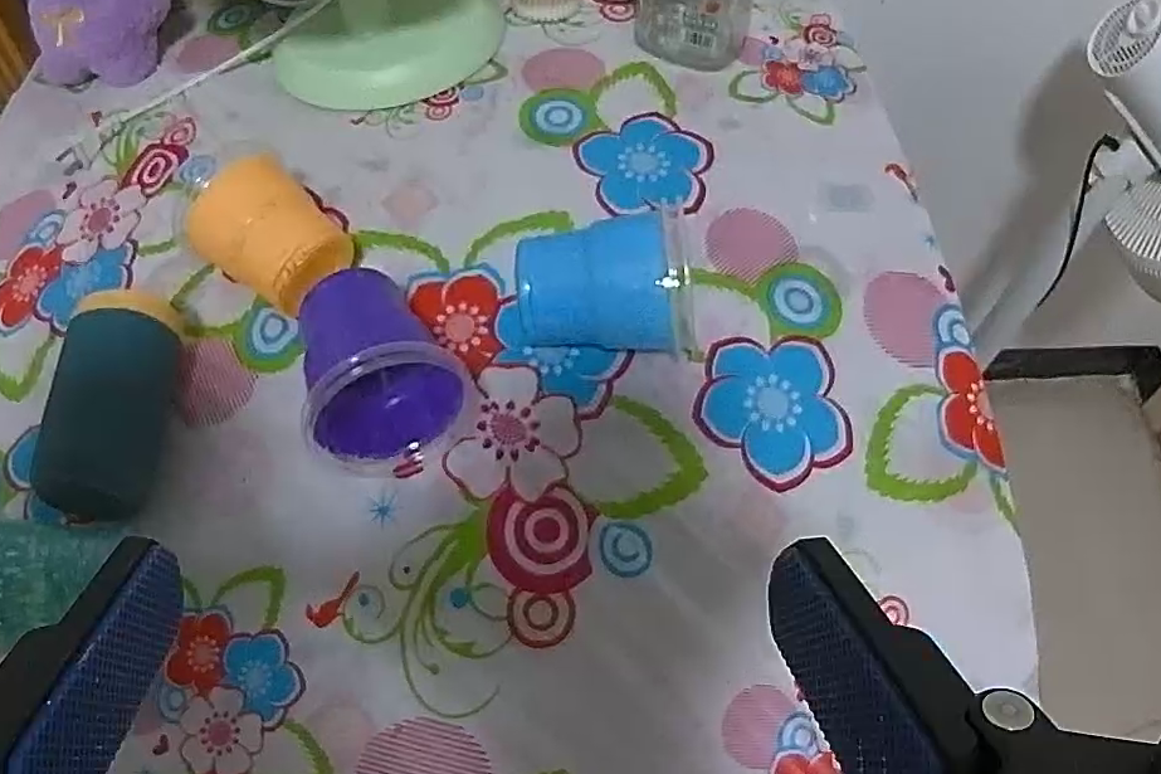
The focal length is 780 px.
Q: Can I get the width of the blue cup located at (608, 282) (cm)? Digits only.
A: 8.0
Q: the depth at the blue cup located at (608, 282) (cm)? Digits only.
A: 34.2
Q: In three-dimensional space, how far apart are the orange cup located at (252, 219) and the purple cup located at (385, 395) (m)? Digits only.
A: 0.116
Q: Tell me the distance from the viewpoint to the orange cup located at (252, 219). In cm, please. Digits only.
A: 38.4
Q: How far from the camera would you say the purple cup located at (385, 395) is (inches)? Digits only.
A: 14.3
